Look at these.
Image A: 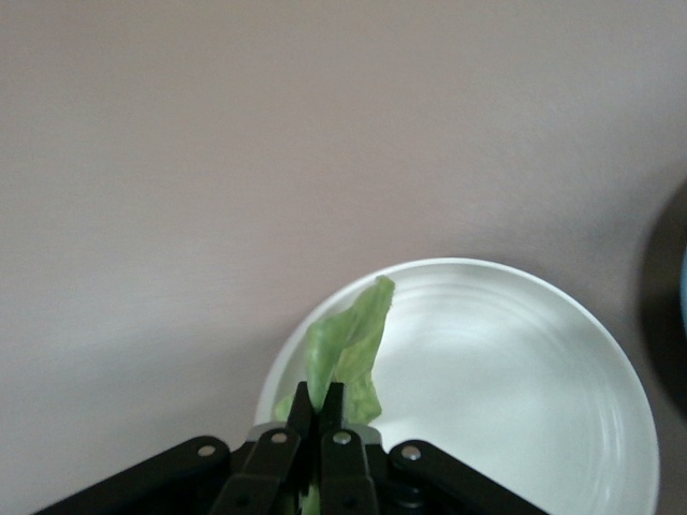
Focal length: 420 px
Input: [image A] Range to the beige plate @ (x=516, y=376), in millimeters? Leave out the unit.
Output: 222
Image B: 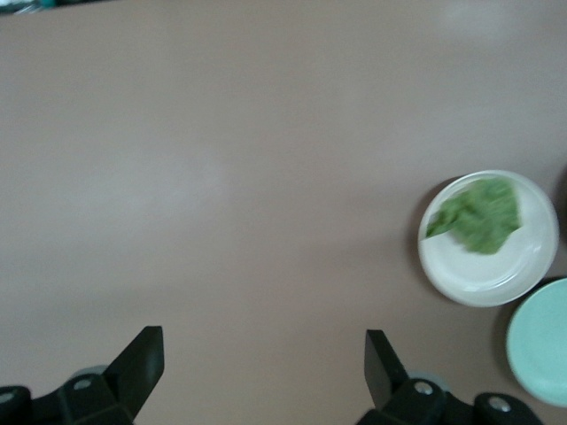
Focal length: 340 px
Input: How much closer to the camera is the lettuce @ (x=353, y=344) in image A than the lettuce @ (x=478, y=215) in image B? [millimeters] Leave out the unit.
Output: 336
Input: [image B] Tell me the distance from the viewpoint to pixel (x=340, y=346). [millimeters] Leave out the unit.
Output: 532
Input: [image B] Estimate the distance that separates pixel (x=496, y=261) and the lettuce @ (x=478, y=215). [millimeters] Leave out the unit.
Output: 79
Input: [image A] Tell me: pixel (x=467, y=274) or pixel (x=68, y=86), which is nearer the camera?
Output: pixel (x=467, y=274)
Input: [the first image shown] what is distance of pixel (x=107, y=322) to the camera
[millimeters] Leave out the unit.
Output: 251
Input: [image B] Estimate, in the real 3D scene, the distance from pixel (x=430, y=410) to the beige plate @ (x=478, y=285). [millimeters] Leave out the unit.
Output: 494
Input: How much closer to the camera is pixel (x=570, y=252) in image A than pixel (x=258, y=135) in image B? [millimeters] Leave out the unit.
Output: 280
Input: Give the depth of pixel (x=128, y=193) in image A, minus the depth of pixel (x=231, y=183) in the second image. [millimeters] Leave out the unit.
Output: -262
